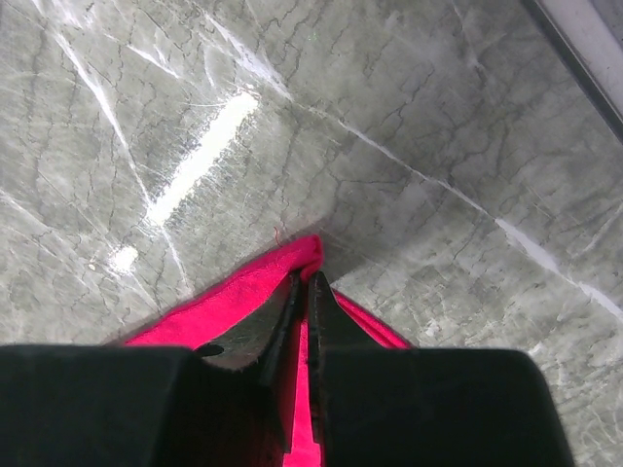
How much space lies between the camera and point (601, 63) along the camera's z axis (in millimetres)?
103

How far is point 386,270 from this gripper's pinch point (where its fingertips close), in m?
0.031

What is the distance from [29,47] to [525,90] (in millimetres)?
147

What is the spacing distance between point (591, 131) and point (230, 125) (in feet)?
0.355

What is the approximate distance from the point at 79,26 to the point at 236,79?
0.155 feet

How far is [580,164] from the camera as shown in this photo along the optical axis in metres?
0.116

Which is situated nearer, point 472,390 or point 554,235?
point 472,390

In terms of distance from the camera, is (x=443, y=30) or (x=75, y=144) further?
(x=75, y=144)

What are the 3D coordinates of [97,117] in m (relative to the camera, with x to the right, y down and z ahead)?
(-0.073, -0.038, 0.124)

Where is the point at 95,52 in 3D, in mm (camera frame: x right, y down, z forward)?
(-67, -54, 113)

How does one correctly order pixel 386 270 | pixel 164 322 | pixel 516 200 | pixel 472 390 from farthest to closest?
pixel 164 322
pixel 386 270
pixel 516 200
pixel 472 390

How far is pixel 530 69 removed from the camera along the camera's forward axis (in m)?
0.104

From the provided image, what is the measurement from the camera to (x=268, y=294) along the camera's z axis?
155 millimetres

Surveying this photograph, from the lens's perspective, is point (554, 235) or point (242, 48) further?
point (554, 235)

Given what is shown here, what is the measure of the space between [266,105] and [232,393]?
0.092 metres

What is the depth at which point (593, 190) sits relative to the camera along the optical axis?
12.0cm

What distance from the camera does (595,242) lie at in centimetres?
12.9

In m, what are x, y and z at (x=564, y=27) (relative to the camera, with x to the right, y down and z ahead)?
(0.064, -0.053, 0.099)

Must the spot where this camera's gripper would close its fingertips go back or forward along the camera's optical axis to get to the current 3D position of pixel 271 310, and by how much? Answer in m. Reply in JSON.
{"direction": "back", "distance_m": 0.049}

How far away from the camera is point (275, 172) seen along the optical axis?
128 mm

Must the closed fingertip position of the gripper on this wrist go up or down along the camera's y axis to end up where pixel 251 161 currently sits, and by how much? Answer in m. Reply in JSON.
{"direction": "up", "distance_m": 0.042}

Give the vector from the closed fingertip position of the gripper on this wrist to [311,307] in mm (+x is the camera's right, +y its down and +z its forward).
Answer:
(3, 2, -45)

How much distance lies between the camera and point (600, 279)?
0.450 ft

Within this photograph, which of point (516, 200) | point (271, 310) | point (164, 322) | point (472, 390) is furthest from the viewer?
point (164, 322)

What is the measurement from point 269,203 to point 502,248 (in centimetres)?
8.4

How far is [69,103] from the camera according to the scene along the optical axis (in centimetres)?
12.3

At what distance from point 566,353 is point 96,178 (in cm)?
19.8
